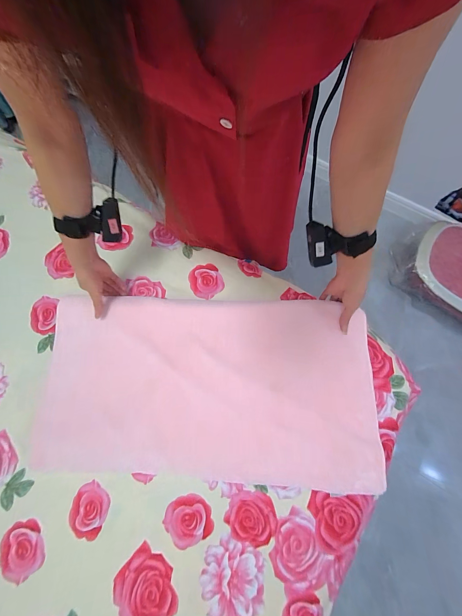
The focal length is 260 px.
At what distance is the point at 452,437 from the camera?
3.295ft

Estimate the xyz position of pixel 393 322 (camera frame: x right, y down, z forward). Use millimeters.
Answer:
(715, 64, 1129)

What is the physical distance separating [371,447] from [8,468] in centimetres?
69.7

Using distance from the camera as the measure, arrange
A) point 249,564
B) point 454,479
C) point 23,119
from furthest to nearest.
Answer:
point 454,479, point 249,564, point 23,119

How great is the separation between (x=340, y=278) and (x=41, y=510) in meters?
0.709

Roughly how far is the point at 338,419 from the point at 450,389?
91.5cm

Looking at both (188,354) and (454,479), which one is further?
(454,479)

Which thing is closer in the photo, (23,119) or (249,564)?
(23,119)

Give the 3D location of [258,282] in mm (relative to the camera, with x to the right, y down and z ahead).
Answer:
(66, -62, 620)

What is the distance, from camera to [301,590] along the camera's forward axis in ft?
1.431

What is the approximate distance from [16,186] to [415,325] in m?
1.494

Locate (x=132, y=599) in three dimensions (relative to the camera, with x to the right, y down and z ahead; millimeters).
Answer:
(-170, 501, 440)

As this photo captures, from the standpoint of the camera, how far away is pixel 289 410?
1.594ft

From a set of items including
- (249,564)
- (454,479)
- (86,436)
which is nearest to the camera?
(249,564)

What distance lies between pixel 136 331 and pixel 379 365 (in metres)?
0.512

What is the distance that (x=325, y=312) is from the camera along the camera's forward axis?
555 mm

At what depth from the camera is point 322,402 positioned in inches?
19.26

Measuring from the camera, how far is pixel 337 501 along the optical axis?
468 millimetres

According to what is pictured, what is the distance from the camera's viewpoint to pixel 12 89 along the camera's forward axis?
0.273m

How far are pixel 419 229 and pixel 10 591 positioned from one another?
159.1cm

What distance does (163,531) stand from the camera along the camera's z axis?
0.471 m

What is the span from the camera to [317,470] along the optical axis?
0.457 m
